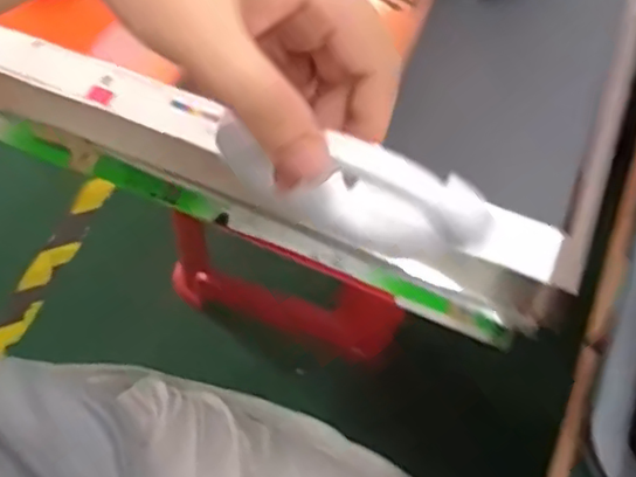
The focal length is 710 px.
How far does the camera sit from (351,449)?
614 mm

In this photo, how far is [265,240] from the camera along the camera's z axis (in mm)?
610

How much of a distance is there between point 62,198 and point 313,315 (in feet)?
1.61

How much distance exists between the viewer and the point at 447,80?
0.53m

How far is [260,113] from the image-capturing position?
10.16 inches

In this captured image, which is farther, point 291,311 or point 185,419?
point 291,311

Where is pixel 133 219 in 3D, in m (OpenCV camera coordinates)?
(-0.312, -0.034, 1.215)

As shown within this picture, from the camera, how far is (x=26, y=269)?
1.18 meters

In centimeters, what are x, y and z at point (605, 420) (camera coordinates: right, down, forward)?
(11.7, 7.4, 29.3)

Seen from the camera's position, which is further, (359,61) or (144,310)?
(144,310)

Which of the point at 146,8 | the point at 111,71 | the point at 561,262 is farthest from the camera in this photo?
the point at 111,71

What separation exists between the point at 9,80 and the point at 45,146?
0.21m

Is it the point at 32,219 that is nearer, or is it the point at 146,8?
the point at 146,8

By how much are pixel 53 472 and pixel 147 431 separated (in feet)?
0.26

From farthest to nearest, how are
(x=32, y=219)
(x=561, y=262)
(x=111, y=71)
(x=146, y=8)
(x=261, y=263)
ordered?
(x=32, y=219)
(x=261, y=263)
(x=111, y=71)
(x=561, y=262)
(x=146, y=8)

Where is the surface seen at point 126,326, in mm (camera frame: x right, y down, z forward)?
(-338, 154, 1288)

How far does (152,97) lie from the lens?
44.9 cm

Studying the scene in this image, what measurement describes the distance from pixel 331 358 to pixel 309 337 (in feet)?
0.14

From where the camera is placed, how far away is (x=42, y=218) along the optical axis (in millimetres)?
1213

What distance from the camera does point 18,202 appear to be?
1.22m

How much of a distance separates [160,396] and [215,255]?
1.602 ft

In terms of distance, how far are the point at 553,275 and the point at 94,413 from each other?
0.990 feet

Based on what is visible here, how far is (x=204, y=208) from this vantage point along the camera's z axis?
0.61m
